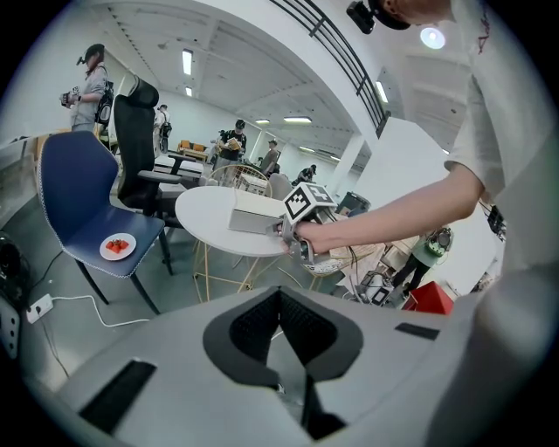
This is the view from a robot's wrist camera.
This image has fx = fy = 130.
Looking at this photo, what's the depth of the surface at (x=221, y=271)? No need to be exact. Approximately 96 cm.
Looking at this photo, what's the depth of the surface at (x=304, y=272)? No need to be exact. Approximately 139 cm.
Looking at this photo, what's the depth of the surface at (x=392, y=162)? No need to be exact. Approximately 262 cm.
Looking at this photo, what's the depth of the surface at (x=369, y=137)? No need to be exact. Approximately 255 cm.
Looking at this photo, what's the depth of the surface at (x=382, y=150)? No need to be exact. Approximately 278 cm.
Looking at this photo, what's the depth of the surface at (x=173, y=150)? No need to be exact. Approximately 412 cm.
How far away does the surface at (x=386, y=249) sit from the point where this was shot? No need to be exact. Approximately 203 cm.
